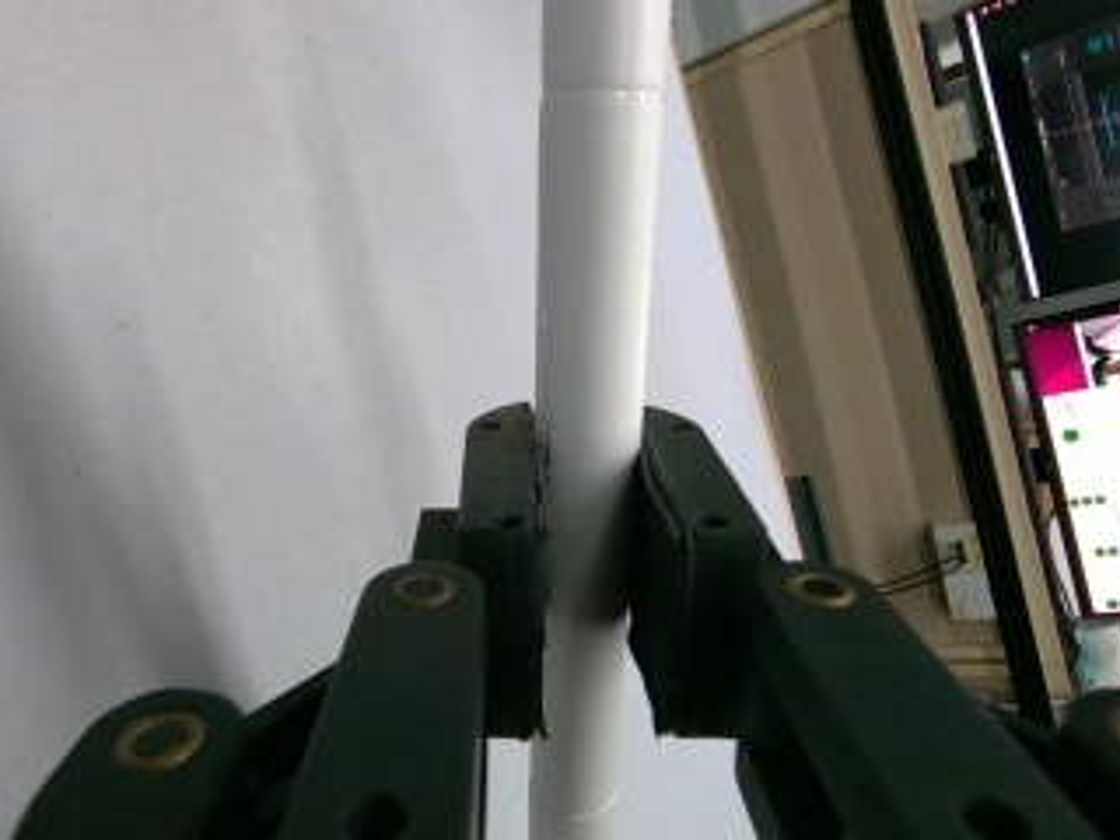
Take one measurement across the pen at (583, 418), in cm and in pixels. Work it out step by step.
Physical span ≈ 1.2 cm
Edge pixels: (537, 417), (642, 421)
Span in pixels = √((642 − 537)² + (421 − 417)²) = 105 px
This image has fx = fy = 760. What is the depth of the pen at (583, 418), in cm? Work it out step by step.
Distance from the camera = focal length × physical span ÷ span in pixels = 760 × 1.2 ÷ 105 = 8.7 cm
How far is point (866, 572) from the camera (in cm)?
145.4
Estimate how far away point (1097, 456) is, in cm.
148.6
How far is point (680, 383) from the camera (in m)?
0.345
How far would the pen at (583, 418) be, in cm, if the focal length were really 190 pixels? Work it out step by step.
Distance from the camera = focal length × physical span ÷ span in pixels = 190 × 1.2 ÷ 105 = 2.2 cm
